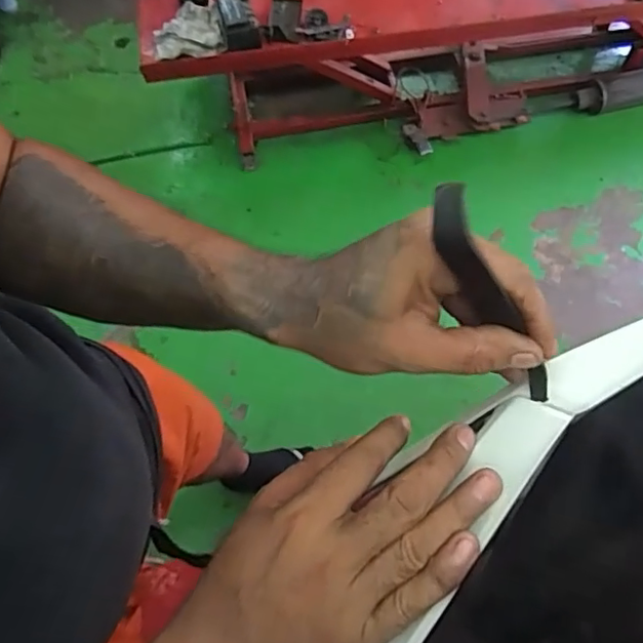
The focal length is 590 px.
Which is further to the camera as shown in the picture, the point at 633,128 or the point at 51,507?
the point at 633,128

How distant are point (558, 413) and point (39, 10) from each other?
2.440 meters

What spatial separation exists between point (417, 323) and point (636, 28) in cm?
189.9

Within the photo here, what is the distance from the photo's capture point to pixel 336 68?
67.09 inches

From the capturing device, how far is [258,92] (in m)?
1.995

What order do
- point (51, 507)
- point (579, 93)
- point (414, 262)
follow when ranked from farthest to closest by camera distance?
point (579, 93) → point (51, 507) → point (414, 262)

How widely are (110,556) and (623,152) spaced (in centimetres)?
178.1

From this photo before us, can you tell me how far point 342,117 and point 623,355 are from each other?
5.342ft

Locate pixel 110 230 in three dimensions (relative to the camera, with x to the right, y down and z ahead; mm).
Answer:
(-121, -54, 353)

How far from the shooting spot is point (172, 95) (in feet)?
6.081

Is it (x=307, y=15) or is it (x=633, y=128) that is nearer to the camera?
(x=307, y=15)

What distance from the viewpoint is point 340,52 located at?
1278mm

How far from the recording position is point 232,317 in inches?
12.80

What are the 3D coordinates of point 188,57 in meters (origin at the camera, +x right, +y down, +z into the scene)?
(-0.284, -0.565, 1.246)

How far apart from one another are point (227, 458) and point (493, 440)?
898 mm

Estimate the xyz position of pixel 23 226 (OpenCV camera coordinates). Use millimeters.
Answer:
(-174, -58, 362)

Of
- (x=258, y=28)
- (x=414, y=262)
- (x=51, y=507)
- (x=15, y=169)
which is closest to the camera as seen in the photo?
(x=414, y=262)

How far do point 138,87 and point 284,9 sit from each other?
2.723 feet

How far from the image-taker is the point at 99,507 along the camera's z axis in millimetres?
371

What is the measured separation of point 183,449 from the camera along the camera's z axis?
659 mm

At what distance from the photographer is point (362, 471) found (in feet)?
0.994

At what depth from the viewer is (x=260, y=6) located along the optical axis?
1434 millimetres

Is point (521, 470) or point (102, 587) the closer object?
point (521, 470)
